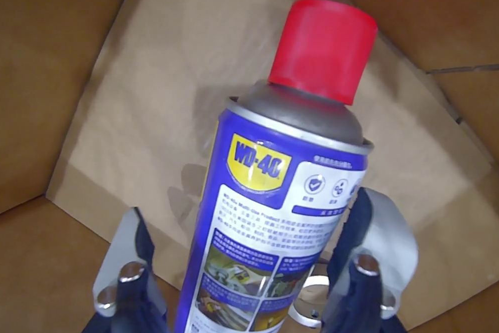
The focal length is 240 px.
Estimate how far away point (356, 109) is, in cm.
12.3
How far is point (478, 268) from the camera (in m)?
0.15
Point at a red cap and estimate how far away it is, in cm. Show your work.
Position in the image: (324, 51)
Edge pixels: (311, 93), (338, 3)
Apparent size = √((338 − 311)² + (93 − 3)²) = 94 px
Actual size ≈ 2.8 cm
Depth = focal length × actual size / apparent size = 240 × 2.8 / 94 = 7.1 cm
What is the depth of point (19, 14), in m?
0.08
